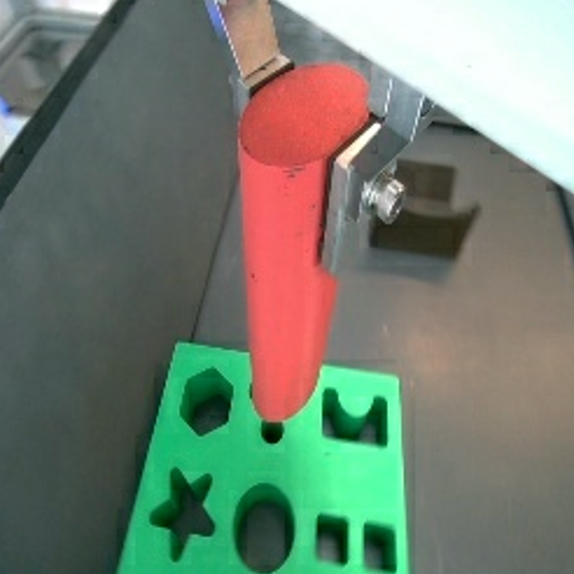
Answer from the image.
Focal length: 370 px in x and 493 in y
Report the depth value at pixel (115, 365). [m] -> Approximately 0.353 metres.
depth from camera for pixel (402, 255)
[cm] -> Maybe 50.4 centimetres.
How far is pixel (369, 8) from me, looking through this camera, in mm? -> It's roughly 79 millimetres from the lens.
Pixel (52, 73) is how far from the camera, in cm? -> That's 72.8 centimetres.
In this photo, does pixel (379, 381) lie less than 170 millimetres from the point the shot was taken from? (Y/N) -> N
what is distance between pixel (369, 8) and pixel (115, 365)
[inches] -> Around 13.7 inches.
